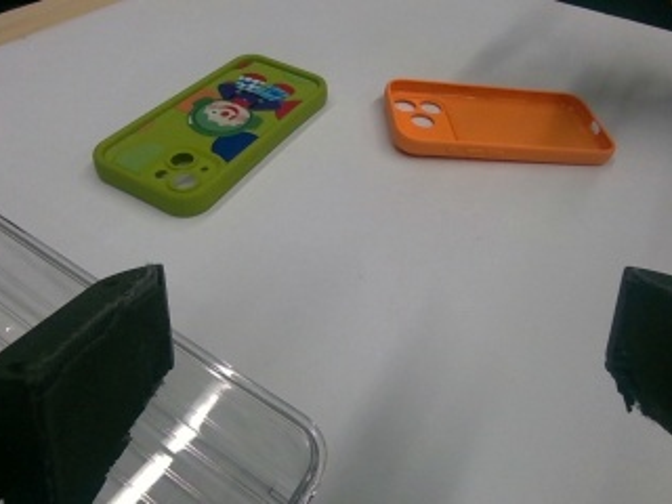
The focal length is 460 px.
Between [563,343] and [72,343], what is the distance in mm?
209

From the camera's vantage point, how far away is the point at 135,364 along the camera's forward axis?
0.246 ft

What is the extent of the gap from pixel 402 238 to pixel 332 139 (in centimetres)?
9.2

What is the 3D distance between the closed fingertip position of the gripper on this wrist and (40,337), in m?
0.073

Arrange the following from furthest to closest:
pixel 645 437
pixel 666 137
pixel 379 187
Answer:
pixel 666 137
pixel 379 187
pixel 645 437

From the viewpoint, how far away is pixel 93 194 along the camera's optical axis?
0.249 meters

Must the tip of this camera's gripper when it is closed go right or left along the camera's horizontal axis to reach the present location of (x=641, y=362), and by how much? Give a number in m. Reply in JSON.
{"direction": "right", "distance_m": 0.040}

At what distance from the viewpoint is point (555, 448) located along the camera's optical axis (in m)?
0.179

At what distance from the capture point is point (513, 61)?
15.35 inches

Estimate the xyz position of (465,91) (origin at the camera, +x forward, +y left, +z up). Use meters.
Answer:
(0.337, -0.097, 0.120)

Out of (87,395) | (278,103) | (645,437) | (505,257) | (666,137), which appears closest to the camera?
(87,395)

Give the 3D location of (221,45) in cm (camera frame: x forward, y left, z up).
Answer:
(36.7, 9.1, 16.6)

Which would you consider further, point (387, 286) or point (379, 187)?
point (379, 187)

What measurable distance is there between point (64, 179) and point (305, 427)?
0.630 ft

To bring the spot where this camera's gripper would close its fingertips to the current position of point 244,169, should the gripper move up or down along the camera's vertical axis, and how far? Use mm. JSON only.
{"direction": "up", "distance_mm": 55}

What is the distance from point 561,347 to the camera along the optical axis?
0.210 meters

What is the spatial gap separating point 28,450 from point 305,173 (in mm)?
230

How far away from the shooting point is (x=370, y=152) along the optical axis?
0.292 meters

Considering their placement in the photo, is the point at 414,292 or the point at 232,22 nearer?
the point at 414,292

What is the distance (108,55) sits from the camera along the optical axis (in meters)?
0.345

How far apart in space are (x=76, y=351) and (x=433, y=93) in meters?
0.323

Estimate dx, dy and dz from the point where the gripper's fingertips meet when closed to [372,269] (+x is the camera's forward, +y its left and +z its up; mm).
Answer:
(117, -6, -2)

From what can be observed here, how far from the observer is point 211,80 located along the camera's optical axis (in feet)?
1.023

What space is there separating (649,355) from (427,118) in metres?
0.268

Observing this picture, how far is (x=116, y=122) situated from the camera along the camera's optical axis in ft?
0.958

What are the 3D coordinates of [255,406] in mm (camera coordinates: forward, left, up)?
(181, 32, -61)
